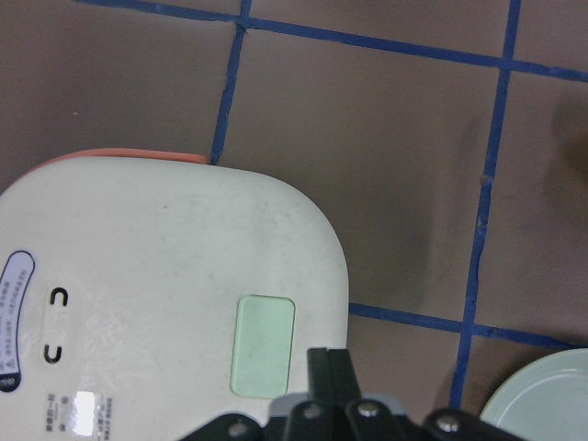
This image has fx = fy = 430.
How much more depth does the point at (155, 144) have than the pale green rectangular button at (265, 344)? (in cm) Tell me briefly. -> About 19.5 centimeters.
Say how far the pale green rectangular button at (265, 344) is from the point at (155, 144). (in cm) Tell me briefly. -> ~25.8 centimeters
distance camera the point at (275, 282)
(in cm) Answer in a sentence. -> The camera is 19.3 centimeters from the point at (275, 282).
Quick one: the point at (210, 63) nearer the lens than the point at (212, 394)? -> no
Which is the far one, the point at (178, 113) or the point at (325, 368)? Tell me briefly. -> Farther: the point at (178, 113)
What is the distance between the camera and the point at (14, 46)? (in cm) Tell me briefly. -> Roughly 39.3 centimeters from the viewpoint.
